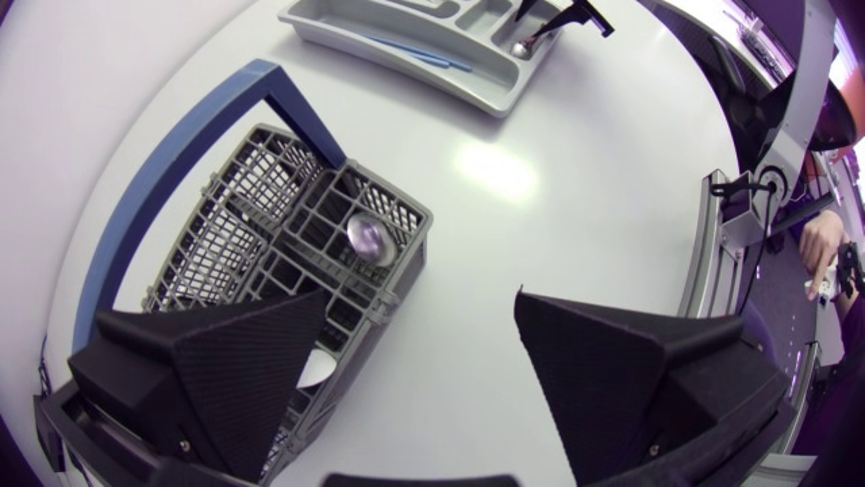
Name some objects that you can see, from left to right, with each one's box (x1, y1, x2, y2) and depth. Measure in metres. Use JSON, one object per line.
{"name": "gray cutlery tray", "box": [278, 0, 561, 118], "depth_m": 0.369}
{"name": "metal spoon", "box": [296, 348, 338, 388], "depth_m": 0.129}
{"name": "metal spoon", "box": [347, 214, 397, 266], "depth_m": 0.149}
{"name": "metal spoon", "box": [510, 37, 543, 60], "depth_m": 0.357}

